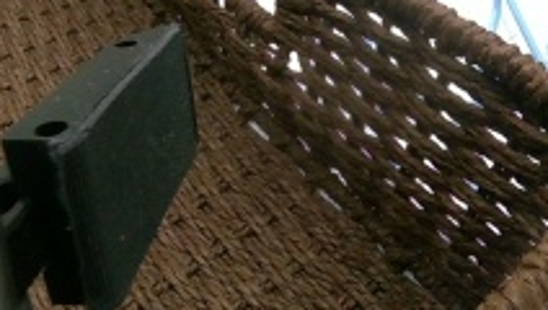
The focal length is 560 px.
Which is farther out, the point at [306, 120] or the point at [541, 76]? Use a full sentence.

In this photo, of the point at [306, 120] and the point at [541, 76], the more distant one is the point at [306, 120].

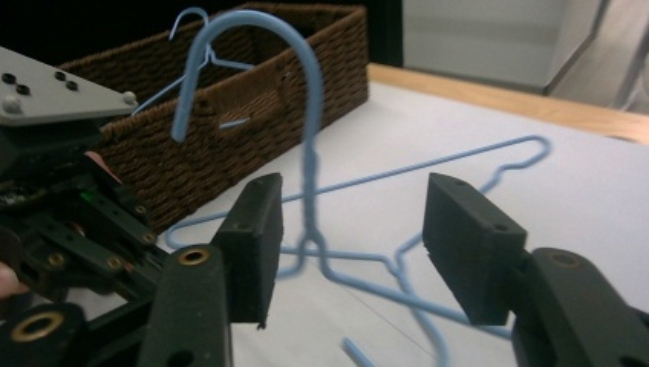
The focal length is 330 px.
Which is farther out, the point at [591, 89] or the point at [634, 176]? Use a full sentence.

In this photo, of the point at [591, 89] and the point at [634, 176], the more distant one is the point at [591, 89].

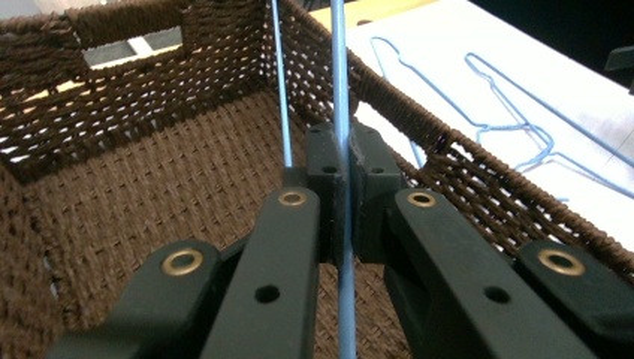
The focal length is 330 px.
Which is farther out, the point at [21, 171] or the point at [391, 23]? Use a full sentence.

In this photo, of the point at [21, 171] and the point at [391, 23], the more distant one is the point at [391, 23].

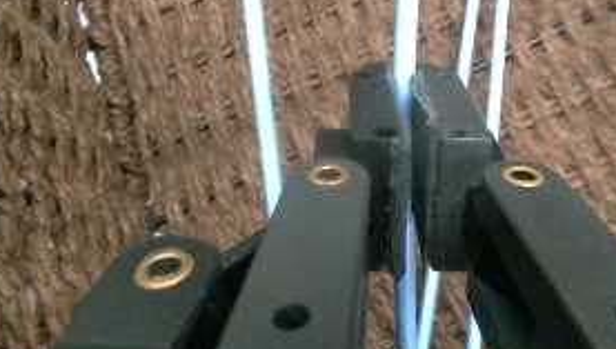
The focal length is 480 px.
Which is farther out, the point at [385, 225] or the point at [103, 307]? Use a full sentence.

In this photo, of the point at [385, 225] and the point at [103, 307], the more distant one is the point at [385, 225].

